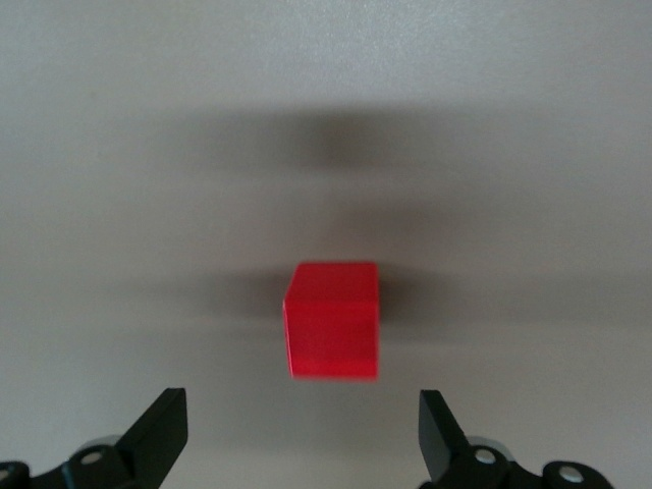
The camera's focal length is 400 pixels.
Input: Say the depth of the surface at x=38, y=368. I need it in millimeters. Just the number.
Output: 295
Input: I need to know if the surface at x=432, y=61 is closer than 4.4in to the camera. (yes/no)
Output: no
